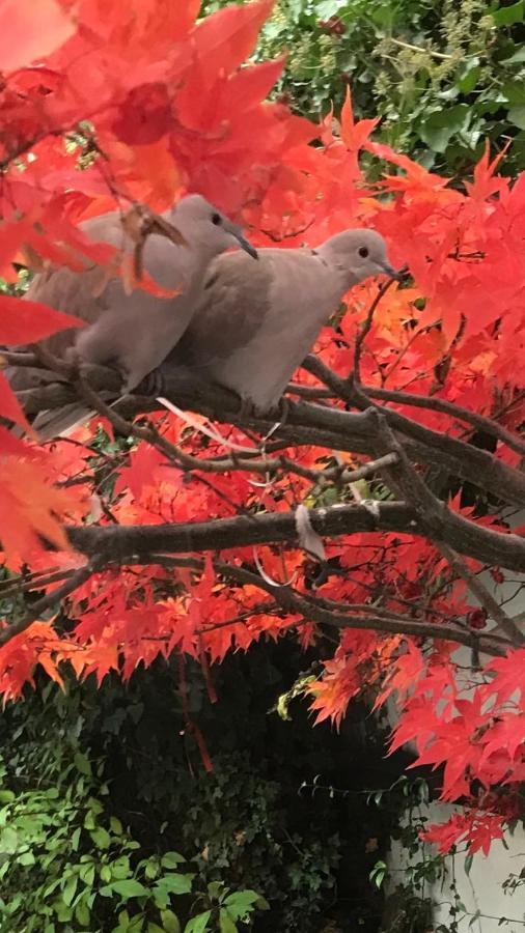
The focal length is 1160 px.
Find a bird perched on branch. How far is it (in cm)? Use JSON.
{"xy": [260, 313], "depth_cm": 75.4}
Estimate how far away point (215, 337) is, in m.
0.746
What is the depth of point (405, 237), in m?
0.779
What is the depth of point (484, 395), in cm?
89.8
